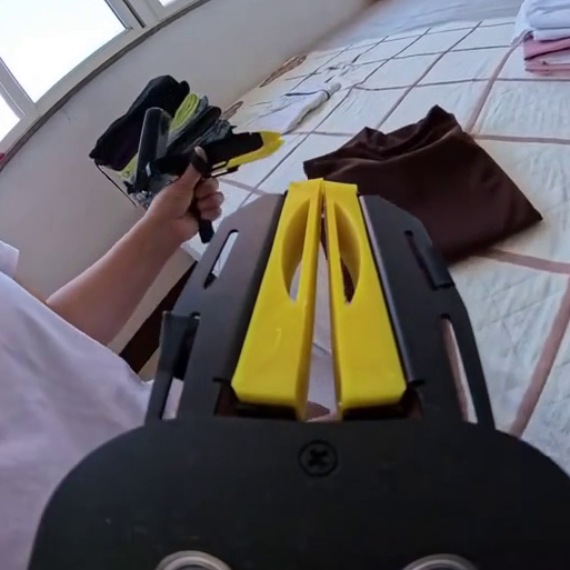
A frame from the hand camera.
### What is the direct line distance between pixel (313, 140) and pixel (173, 488)?
A: 67.7 centimeters
B: 137.6 centimeters
C: 33.3 centimeters
A

### Please give distance of pixel (77, 165) from pixel (477, 132).
A: 50.4 centimeters
B: 236.1 centimeters
C: 141.1 centimeters
D: 84.3 centimeters
C

### How far back from the lens is pixel (77, 165)?
A: 109.9 centimeters
B: 166.4 centimeters
C: 72.5 centimeters
A

### Depth to pixel (118, 195), please.
A: 122.6 centimeters
B: 31.1 centimeters
C: 15.7 centimeters
D: 61.8 centimeters
A

